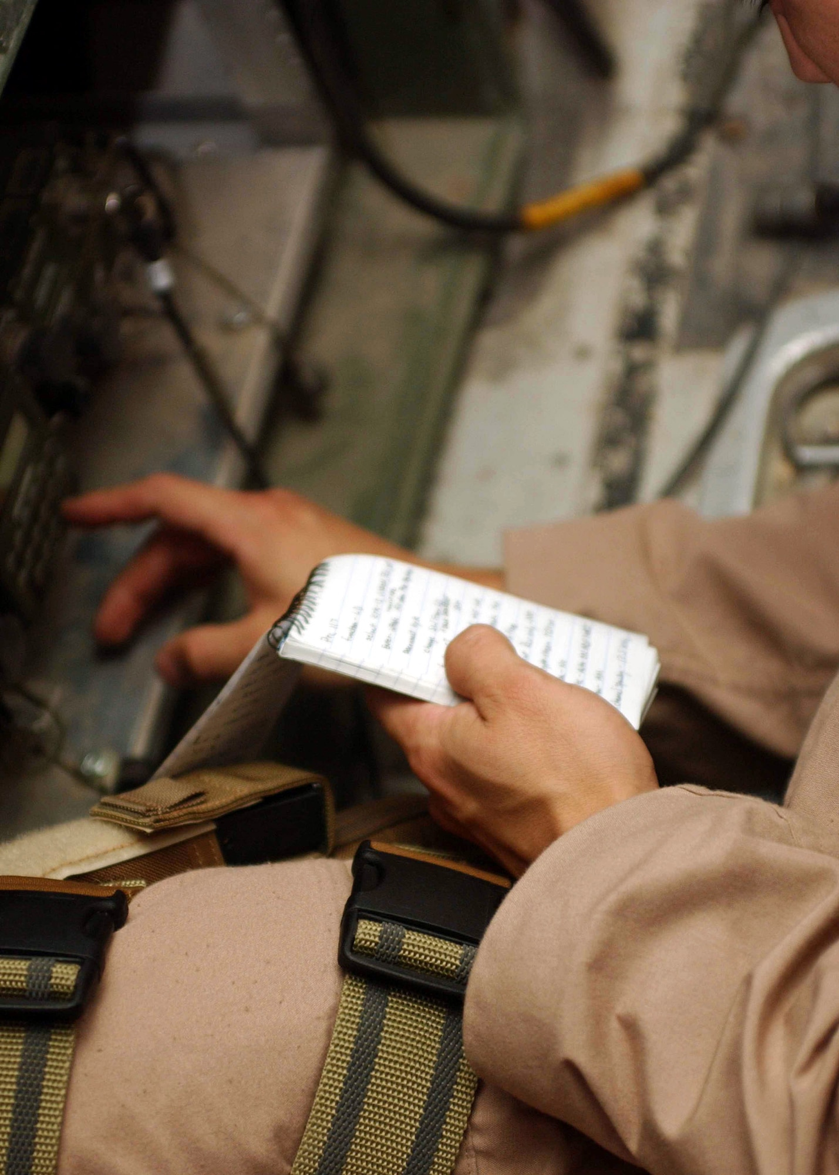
width across the black plastic buckle at 415,910: 4.6 centimeters
